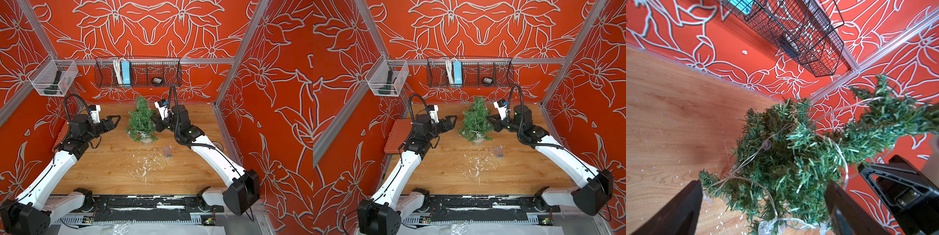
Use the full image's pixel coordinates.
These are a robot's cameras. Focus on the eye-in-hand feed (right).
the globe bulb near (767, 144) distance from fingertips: 11 cm.
